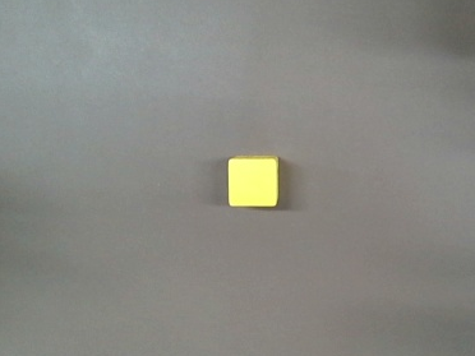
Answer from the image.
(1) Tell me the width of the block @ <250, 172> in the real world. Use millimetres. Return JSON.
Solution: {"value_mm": 50}
